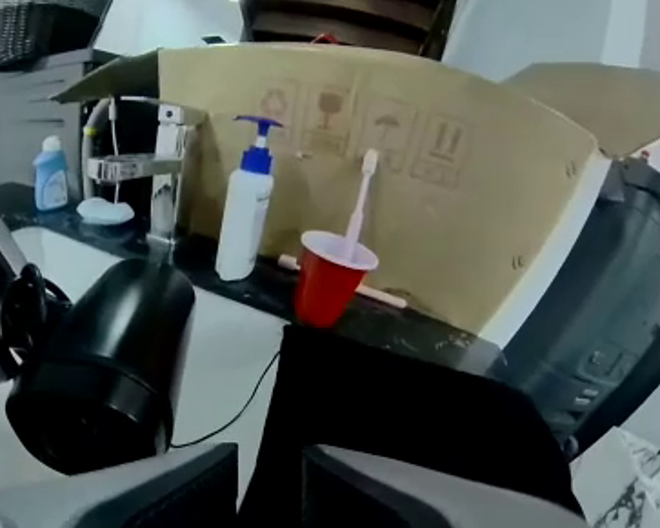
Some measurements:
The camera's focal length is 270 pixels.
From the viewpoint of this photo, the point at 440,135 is 275 mm away.
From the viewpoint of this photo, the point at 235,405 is 244 mm away.
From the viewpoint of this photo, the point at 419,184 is 302 mm away.
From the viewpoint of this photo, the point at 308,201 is 331 mm away.
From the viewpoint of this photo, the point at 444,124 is 269 mm away.
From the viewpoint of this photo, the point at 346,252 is 281 mm away.
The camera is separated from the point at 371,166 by 285 mm.
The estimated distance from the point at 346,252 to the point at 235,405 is 194 mm.
